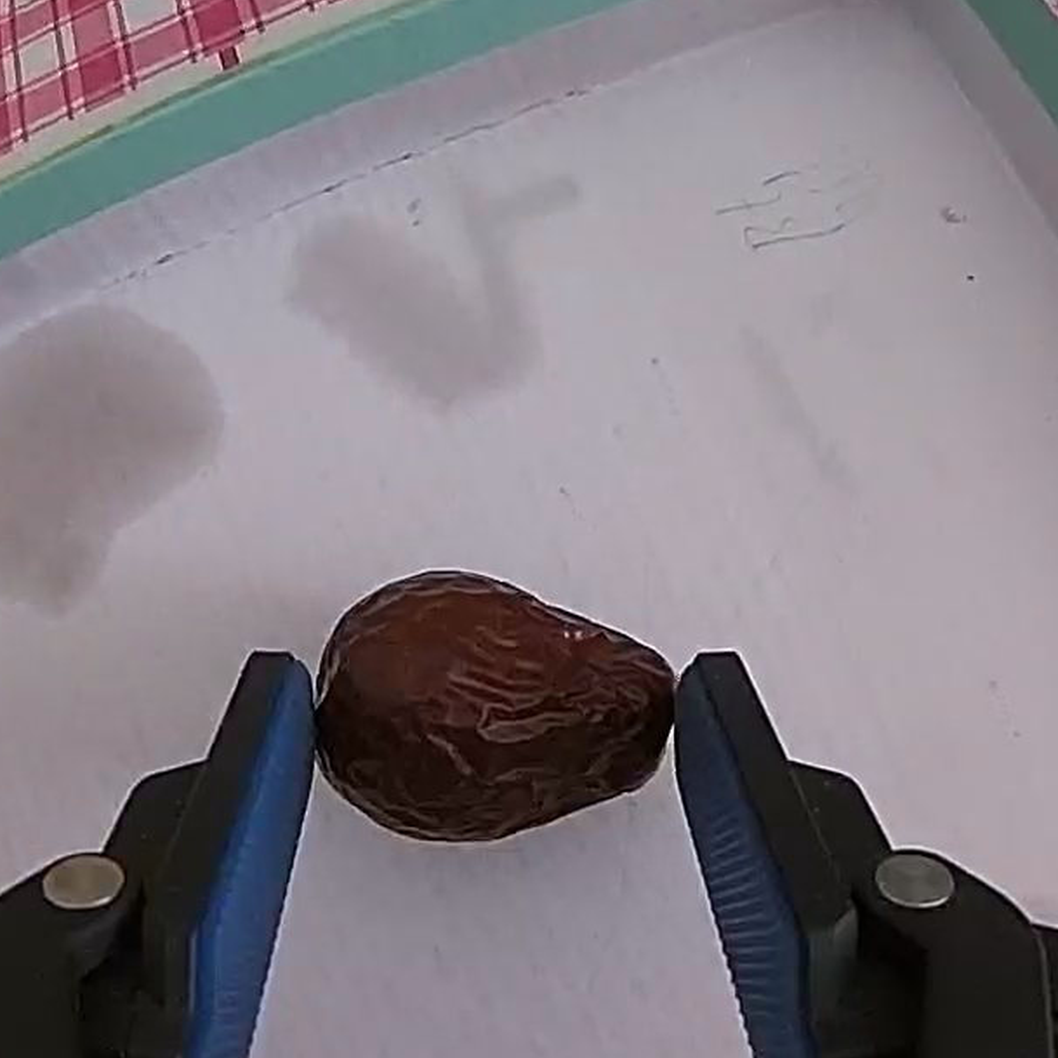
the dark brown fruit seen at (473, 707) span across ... 0.041 m
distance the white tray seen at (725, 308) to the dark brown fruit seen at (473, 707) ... 0.081 m
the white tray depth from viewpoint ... 0.167 m
